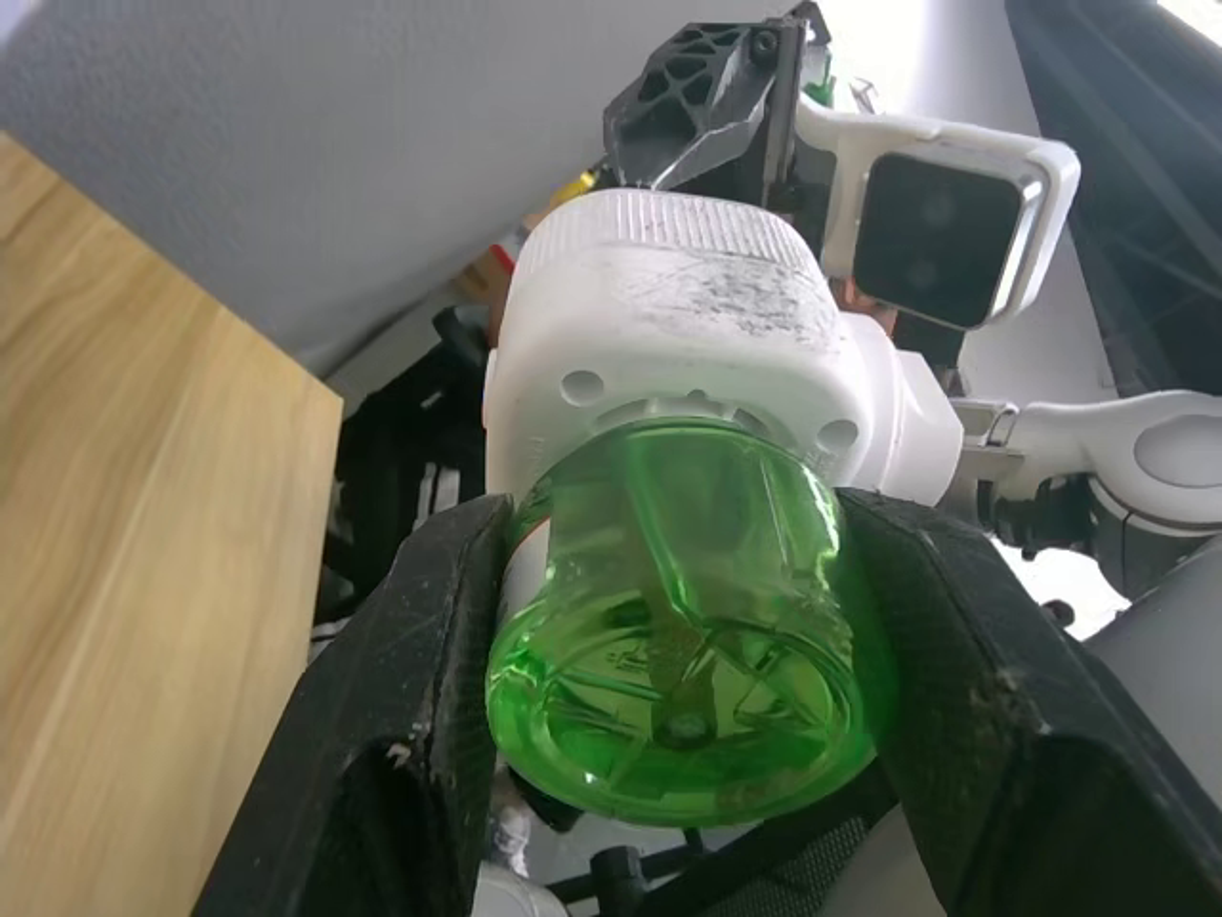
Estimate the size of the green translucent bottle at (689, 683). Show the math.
True size ≈ 4.5 cm
Edges: (664, 823), (736, 427)
Apparent size = √((736 - 664)² + (823 - 427)²) = 402 px
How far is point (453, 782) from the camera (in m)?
0.063
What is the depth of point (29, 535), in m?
0.289
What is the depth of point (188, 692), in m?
0.307
